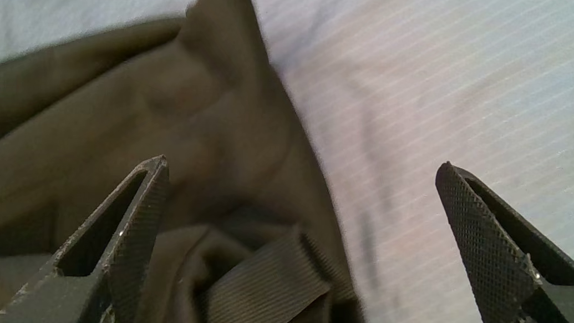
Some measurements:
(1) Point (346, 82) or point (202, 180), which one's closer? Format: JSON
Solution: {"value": "point (202, 180)"}
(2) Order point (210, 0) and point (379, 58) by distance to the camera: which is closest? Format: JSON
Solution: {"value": "point (210, 0)"}
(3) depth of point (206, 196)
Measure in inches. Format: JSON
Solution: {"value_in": 8.1}
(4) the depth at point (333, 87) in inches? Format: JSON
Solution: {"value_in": 9.5}
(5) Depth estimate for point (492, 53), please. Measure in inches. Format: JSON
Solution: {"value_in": 9.0}
